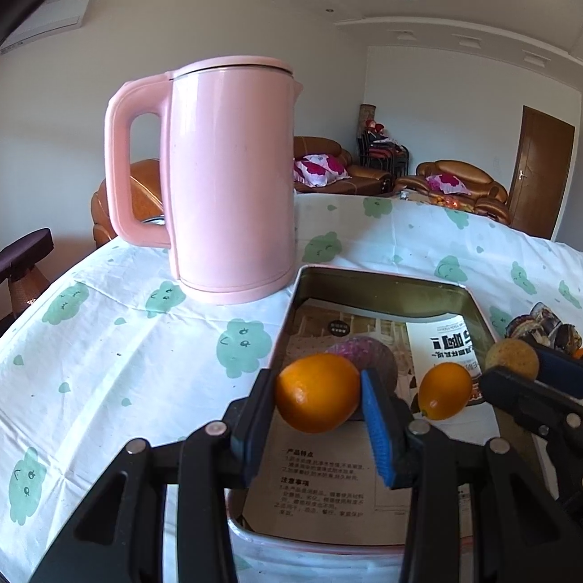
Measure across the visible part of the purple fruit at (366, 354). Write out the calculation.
Physical size ≈ 3.8 cm
Opposite edges: (344, 340), (397, 375)
Size in the image = √((397 - 344)² + (375 - 340)²) = 64 px
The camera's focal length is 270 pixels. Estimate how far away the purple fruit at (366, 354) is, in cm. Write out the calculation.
Distance = focal length · physical size / size in the image = 270 · 3.8 / 64 = 16.0 cm
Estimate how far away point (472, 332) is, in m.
0.202
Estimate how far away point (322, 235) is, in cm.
35.8
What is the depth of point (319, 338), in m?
0.221
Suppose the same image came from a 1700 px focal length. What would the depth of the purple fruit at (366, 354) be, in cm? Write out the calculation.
Distance = focal length · physical size / size in the image = 1700 · 3.8 / 64 = 100.9 cm
